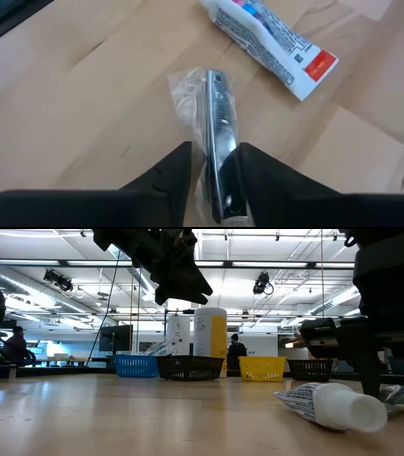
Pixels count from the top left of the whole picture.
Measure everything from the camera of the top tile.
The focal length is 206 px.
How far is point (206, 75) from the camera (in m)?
0.102
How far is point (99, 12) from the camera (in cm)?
12.6
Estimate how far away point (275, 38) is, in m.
0.110
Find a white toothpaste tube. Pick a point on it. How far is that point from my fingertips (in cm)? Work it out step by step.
Where the fingertips would meet: pixel (220, 149), depth: about 10.9 cm
White toothpaste tube: pixel (271, 41), depth: about 10.9 cm
Forward = object depth - fingertip depth = 10.9 - 10.9 = 0.0 cm
Right of the fingertips: about 2.7 cm
Down from the fingertips: about -5.8 cm
Straight-line distance = sqrt(forward^2 + right^2 + down^2) = sqrt(0.0^2 + 2.7^2 + (-5.8)^2) = 6.4 cm
